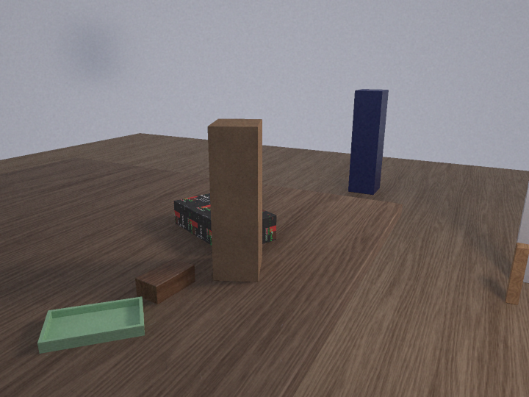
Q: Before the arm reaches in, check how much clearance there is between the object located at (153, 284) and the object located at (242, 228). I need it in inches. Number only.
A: 1.1
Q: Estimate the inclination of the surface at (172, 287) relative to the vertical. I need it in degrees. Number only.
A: 0
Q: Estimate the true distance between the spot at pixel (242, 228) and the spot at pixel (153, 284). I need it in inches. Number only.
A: 6.0
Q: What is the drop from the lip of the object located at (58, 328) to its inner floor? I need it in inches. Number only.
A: 0.4
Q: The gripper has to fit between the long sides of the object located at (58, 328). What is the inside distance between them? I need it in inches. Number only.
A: 2.5
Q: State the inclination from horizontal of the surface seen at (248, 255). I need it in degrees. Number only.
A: 90
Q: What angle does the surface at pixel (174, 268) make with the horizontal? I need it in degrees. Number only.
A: 0
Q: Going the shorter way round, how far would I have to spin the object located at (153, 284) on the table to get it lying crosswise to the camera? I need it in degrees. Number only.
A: 57
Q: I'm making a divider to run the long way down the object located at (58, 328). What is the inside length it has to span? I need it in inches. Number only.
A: 4.4
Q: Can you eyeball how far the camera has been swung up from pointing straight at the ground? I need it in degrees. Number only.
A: 72
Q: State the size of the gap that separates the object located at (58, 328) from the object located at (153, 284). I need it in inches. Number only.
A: 0.5
